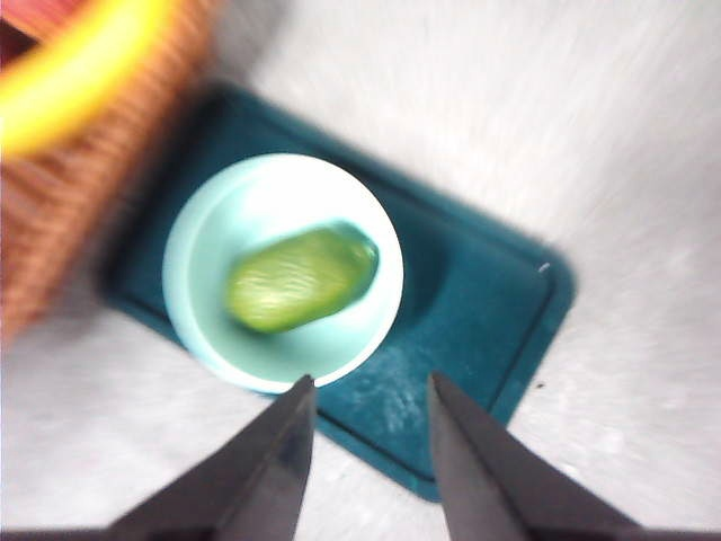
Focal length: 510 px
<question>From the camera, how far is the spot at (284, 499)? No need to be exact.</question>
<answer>9 centimetres</answer>
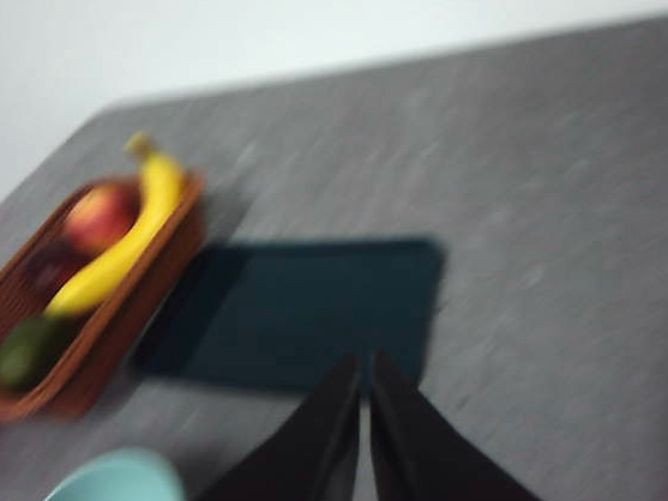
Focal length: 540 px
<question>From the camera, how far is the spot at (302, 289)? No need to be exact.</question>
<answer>49 centimetres</answer>
